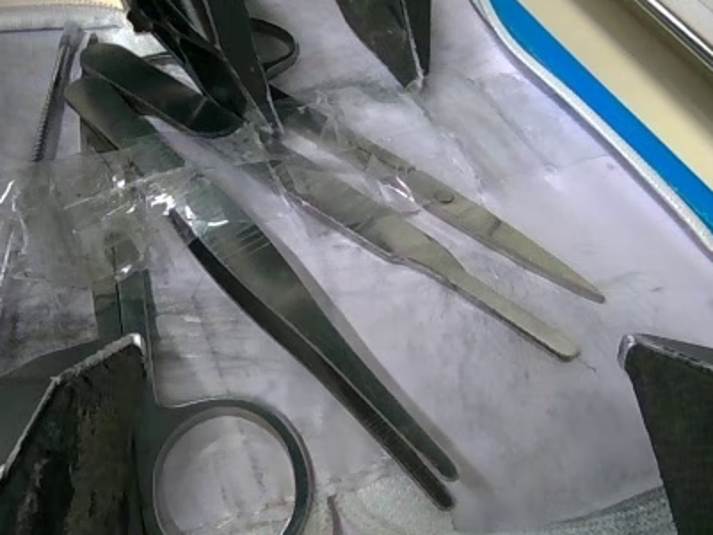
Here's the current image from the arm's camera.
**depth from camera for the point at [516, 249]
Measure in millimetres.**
133 millimetres

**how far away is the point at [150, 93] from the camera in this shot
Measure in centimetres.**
15.1 centimetres

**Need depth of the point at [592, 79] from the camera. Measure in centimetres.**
17.3 centimetres

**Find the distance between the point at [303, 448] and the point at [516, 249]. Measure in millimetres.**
57 millimetres

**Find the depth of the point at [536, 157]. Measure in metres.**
0.153 metres

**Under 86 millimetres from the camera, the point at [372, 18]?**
No

